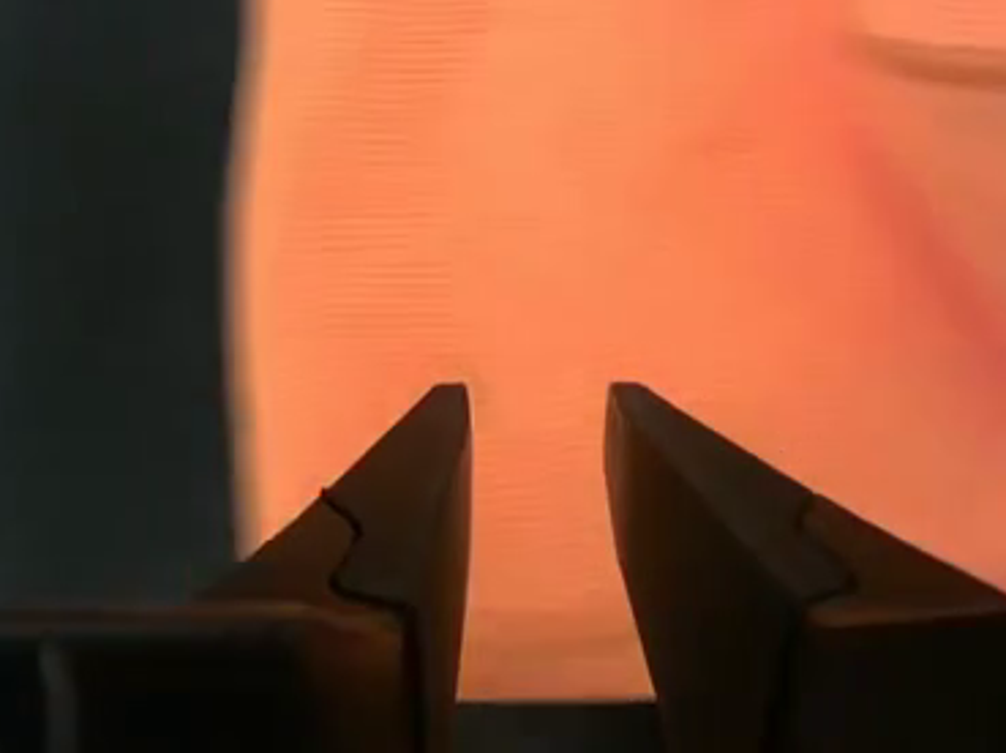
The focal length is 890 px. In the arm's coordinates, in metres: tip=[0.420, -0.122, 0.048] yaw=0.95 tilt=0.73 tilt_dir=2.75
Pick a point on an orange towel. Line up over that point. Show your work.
Orange towel: pixel (770, 91)
Spot straight below the gripper: (575, 484)
Gap right in the picture ≈ 0.040 m
Gap up in the picture ≈ 0.073 m
Picture right, in the arm's axes = (cos(yaw), sin(yaw)) = (cos(0.95), sin(0.95)) = (0.582, 0.813)
Picture up, in the arm's axes = (-sin(yaw), cos(yaw)) = (-0.813, 0.582)
Move = gap right × picture right + gap up × picture up = 0.040 × (0.582, 0.813) + 0.073 × (-0.813, 0.582) = (-0.036, 0.075) m
Target = tip + move = (0.420, -0.122) + (-0.036, 0.075) = (0.384, -0.047) m
Length of the move = √((-0.036)² + 0.075²) = 0.083 m
Lined up before the move (within 0.02 m)? 0.083 ≥ 0.02, so no
